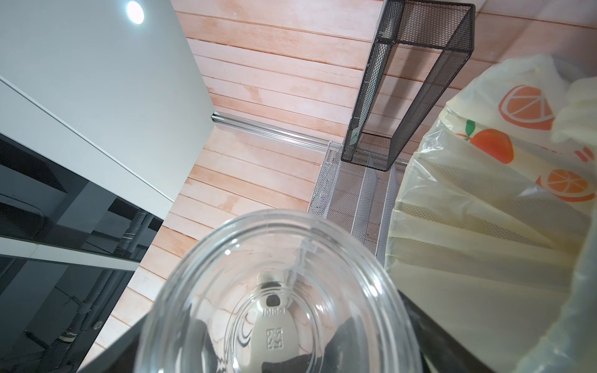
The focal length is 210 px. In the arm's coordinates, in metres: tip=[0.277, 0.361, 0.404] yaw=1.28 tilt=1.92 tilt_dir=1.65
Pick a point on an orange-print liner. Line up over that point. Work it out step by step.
Orange-print liner: pixel (484, 226)
Where the gripper would land: (287, 302)
Error right in the picture ~ 0.217 m
Error up in the picture ~ 0.136 m
Picture right, in the arm's axes = (cos(yaw), sin(yaw)) = (cos(1.28), sin(1.28)) = (0.287, 0.958)
Picture up, in the arm's axes = (-sin(yaw), cos(yaw)) = (-0.958, 0.287)
Move = error right * picture right + error up * picture up = 0.217 * (0.287, 0.958) + 0.136 * (-0.958, 0.287) = (-0.068, 0.247) m
Goal = tip + move = (0.277, 0.361) + (-0.068, 0.247) = (0.209, 0.608) m
Length of the move = sqrt((-0.068)**2 + 0.247**2) = 0.256 m
Lined up before the move (within 0.02 m)? 0.256 >= 0.02, so no
